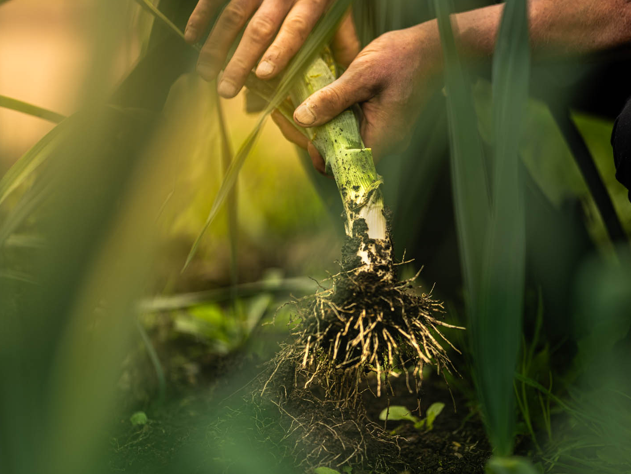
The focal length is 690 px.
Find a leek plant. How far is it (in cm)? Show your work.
Location: (367, 271)
Edge pixels: (327, 53), (380, 394)
Apparent span = sqrt((380 - 327)^2 + (394 - 53)^2) = 345 px
Physical span ≈ 26.2 cm
Distance from the camera = focal length * physical span / apparent span = 690 * 26.2 / 345 = 52.4 cm
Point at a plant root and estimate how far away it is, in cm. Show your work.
Location: (368, 333)
Edge pixels: (296, 339), (455, 326)
Apparent span = sqrt((455 - 296)^2 + (339 - 326)^2) = 160 px
Physical span ≈ 11.9 cm
Distance from the camera = focal length * physical span / apparent span = 690 * 11.9 / 160 = 51.3 cm
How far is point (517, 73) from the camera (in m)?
0.404
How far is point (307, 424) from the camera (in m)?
0.557
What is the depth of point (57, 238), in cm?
27.5
